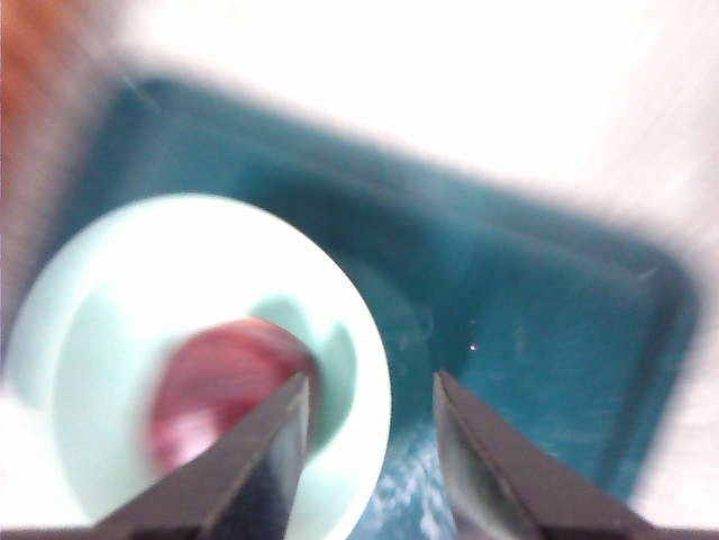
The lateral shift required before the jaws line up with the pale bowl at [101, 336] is 10 cm left.
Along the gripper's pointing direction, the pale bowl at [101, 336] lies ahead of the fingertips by 6 cm.
